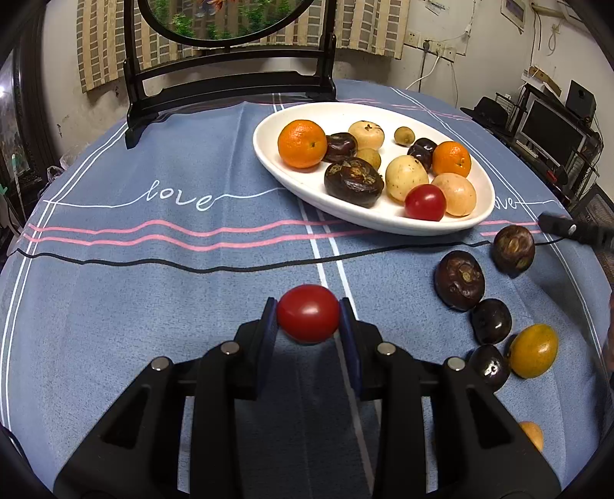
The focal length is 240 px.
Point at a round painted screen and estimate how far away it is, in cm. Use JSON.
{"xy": [230, 88], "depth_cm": 32.5}
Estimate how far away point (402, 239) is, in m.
0.17
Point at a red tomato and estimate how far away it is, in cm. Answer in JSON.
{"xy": [308, 313], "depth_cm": 10.7}
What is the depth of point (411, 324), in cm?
12.9
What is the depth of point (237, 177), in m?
0.21
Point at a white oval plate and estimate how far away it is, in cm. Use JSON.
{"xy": [292, 180], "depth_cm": 15.1}
